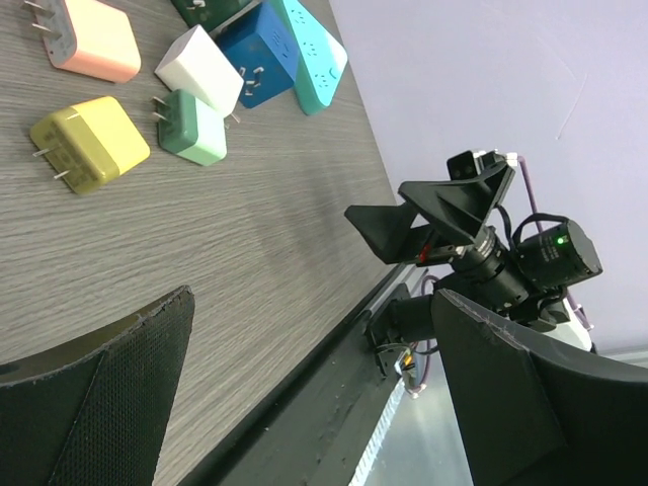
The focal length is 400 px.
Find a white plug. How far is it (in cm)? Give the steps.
Location: (194, 66)
Opposite edges: (173, 44), (232, 110)
Span in the image = √((232 − 173)² + (110 − 44)²) = 89 px
Actual span ≈ 6.5 cm
Depth = focal length × actual span / span in the image = 400 × 6.5 / 89 = 29.2 cm
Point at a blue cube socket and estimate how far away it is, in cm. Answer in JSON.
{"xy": [257, 43], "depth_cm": 34.0}
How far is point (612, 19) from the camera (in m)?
0.65
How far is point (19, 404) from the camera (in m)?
0.06
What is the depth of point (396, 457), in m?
0.48
